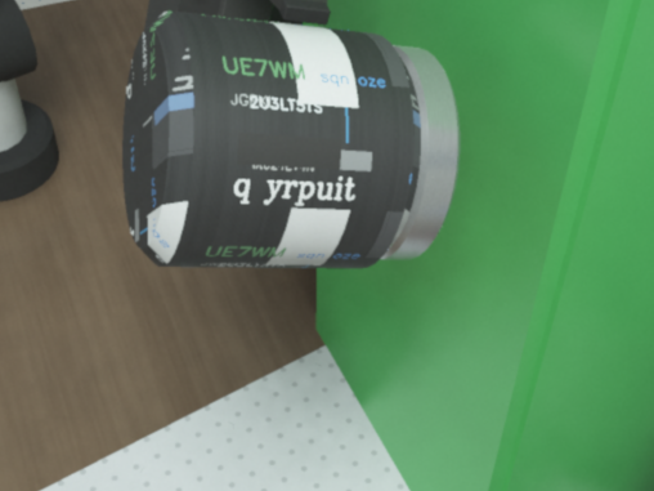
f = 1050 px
- Need depth of the spot at pixel <528, 27> from the camera. Use centimetres. Roughly is fine. Leave out the unit.
= 35
- How far does the camera sit from the jar at <285, 146> in centimetres? Roughly is fine. Leave out the unit.
= 32
- Determine whether the spot at pixel <301, 298> is positioned farther from the camera than the spot at pixel <519, 483>.
= yes
- depth of the spot at pixel <313, 40>
Use centimetres. Roughly is fine. Leave out the unit.
= 34
- closer one? the spot at pixel <401, 244> / the spot at pixel <340, 365>
= spot at pixel <401, 244>
- Depth estimate for the spot at pixel <380, 280>, please. Use centimetres. Roughly is fine. Leave out the unit.
= 56
